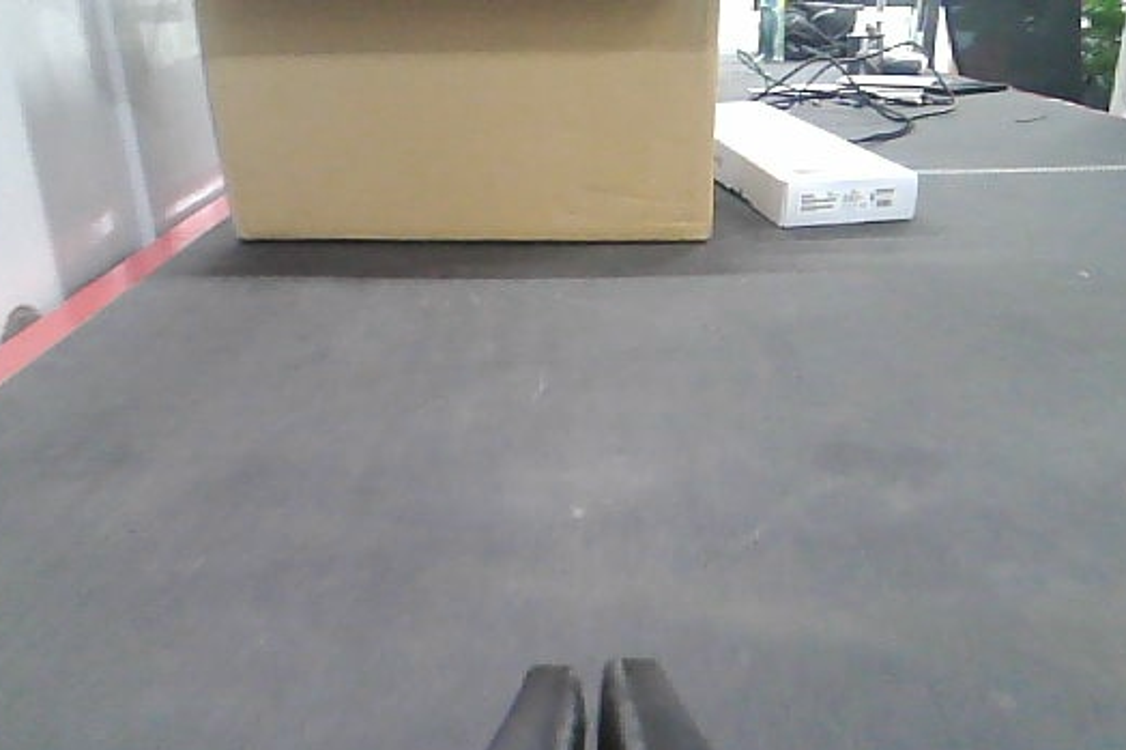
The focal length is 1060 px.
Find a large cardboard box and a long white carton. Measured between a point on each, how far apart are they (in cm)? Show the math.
Large cardboard box: pixel (374, 119), depth ≈ 85.2 cm
Long white carton: pixel (796, 170), depth ≈ 91.7 cm
Gap across the image ≈ 34.9 cm
Depth gap = 91.7 - 85.2 = 6.5 cm
Distance = sqrt(gap across the image^2 + depth gap^2) = sqrt(34.9^2 + 6.5^2) = 35.5 cm
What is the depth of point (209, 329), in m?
0.73
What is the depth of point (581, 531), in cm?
46.7
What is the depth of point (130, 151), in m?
0.97
